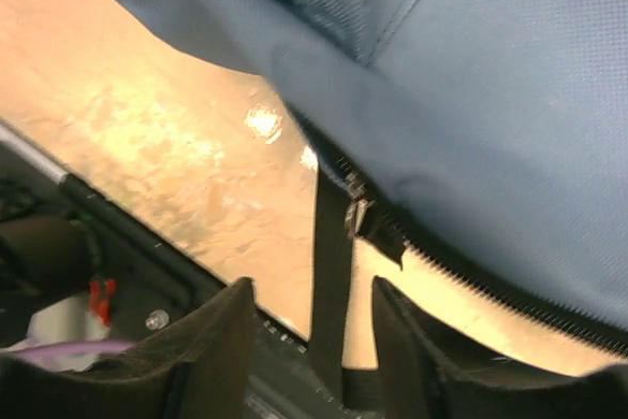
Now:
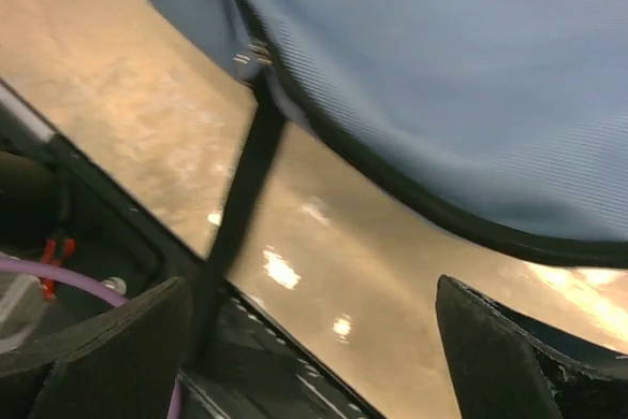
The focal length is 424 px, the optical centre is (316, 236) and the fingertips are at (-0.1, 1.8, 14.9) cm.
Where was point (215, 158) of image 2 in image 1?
[222, 191]
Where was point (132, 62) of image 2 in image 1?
[118, 93]
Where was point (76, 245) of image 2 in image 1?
[116, 285]
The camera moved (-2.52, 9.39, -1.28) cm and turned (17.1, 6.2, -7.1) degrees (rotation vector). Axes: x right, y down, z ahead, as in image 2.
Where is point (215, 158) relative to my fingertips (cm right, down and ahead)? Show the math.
Match in image 1: (222, 191)
Lens distortion: small
Without the rotation = (222, 191) rotated by (-17.1, -6.2, 7.1) degrees = (170, 304)
Shift in y = 304 - 158 = 146 px
Pixels from centre = 304 - 236 = 68 px
Depth = (focal length * move down - pixels from centre * move ahead) / shift = (424 * 9.39 - 68 * (-1.28)) / 146 = (3981.36 - (-87.04)) / 146 = 4068.4 / 146 = 27.9 cm
Right of the camera = (x - centre x) * depth / focal length = (215 - 316) * 27.9 / 424 = -6.6 cm
Down from the camera = (y - centre y) * depth / focal length = (158 - 236) * 27.9 / 424 = -5.1 cm
Offset = (right, down, depth) - fingertips = (-6.6, -5.1, 27.9) - (-0.1, 1.8, 14.9) = (-6.5, -6.9, 13.0) cm
Between the fingers? no
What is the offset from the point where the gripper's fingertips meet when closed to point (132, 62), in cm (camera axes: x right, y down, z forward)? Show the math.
Match in image 1: (118, 93)
Lens distortion: small
Without the rotation = (118, 93) rotated by (-17.1, -6.2, 7.1) degrees = (85, 195)
Shift in y = 195 - 62 = 133 px
Pixels from centre = 195 - 236 = -41 px
Depth = (focal length * move down - pixels from centre * move ahead) / shift = (424 * 9.39 - (-41) * (-1.28)) / 133 = (3981.36 - 52.48) / 133 = 3928.88 / 133 = 29.5 cm
Right of the camera ~ -13.0 cm
Down from the camera ~ -12.2 cm
Offset = (right, down, depth) - fingertips = (-13.0, -12.2, 29.5) - (-0.1, 1.8, 14.9) = (-12.9, -14.0, 14.6) cm
Between the fingers? no
